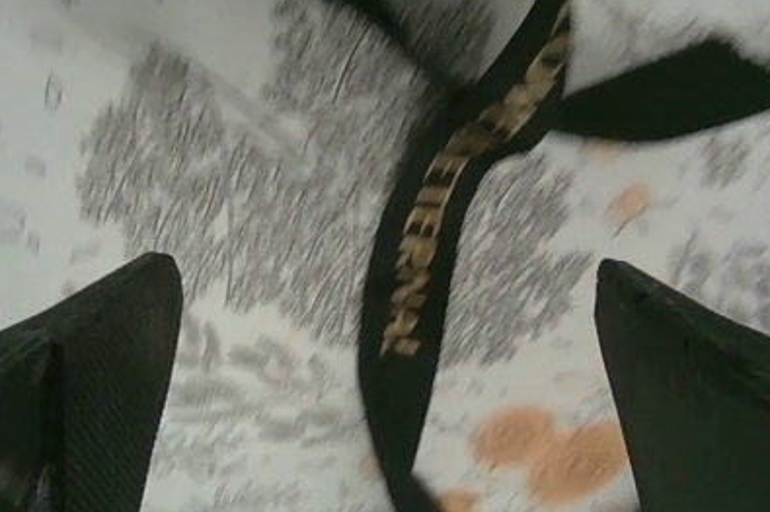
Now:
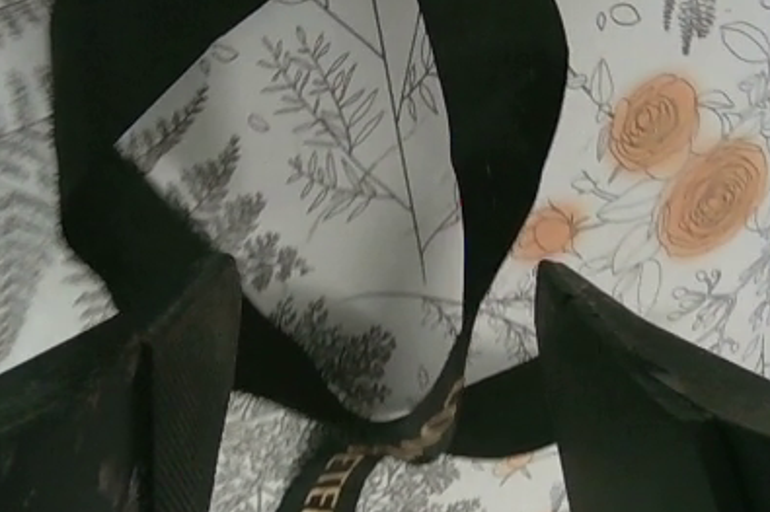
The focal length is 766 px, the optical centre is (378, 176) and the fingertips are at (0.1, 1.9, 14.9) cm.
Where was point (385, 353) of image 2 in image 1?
[482, 31]
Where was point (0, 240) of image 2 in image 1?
out of view
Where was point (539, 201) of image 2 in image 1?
out of view
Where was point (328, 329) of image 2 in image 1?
out of view
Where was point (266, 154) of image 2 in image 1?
out of view
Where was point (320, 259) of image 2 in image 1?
out of view
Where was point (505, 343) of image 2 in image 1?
[611, 40]
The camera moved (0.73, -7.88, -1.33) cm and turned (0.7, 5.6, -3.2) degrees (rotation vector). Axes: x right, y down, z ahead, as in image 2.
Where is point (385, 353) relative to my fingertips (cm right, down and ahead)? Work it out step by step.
Match in image 1: (482, 31)
Lens distortion: small
With the camera's turn undone = (482, 31) rotated by (-0.7, -5.6, 3.2) degrees = (414, 46)
Parallax in y = 46 - 353 = -307 px
Pixels from centre = 46 - 176 = -130 px
Depth = (focal length · move down - pixels from centre · move ahead) / parallax = (766 · (-7.88) - (-130) · (-1.33)) / (-307) = (-6036.08 - 172.9) / (-307) = -6208.98 / (-307) = 20.2 cm
Right of the camera = (x - centre x) · depth / focal length = (385 - 378) · 20.2 / 766 = 0.2 cm
Down from the camera = (y - centre y) · depth / focal length = (353 - 176) · 20.2 / 766 = 4.7 cm
Offset = (right, down, depth) - fingertips = (0.2, 4.7, 20.2) - (0.1, 1.9, 14.9) = (0.1, 2.8, 5.3) cm
Between the fingers? no
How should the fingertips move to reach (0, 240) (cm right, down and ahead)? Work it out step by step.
Match in image 1: out of view, so can't triangulate
Depth ≈ 14.7 cm
Right of the camera = (x - centre x) · depth / focal length = (0 - 378) · 14.7 / 766 = -7.3 cm
Down from the camera = (y - centre y) · depth / focal length = (240 - 176) · 14.7 / 766 = 1.2 cm
Offset = (right, down, depth) - fingertips = (-7.3, 1.2, 14.7) - (0.1, 1.9, 14.9) = (-7.4, -0.7, -0.2) cm
Between the fingers? no
